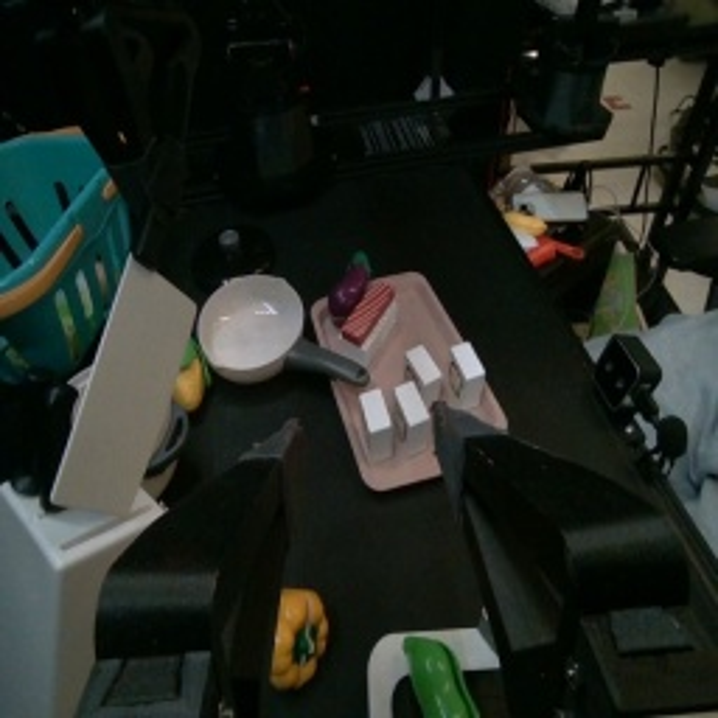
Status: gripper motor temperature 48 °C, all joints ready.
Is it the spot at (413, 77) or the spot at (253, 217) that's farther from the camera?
The spot at (413, 77).
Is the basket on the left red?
No, the basket is teal with orange handles.
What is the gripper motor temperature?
The gripper motor temperature is 48 °C.
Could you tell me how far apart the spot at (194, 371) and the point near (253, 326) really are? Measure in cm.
8.8 cm.
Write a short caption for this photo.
A robot gripper reaches over a dark table set with toy food and cookware.
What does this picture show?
A black gripper is above a dark table with a pink tray holding small white blocks and a toy eggplant, a light pan with a grey handle, a teal basket and other toy vegetables.
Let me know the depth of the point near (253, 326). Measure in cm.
52.3 cm.
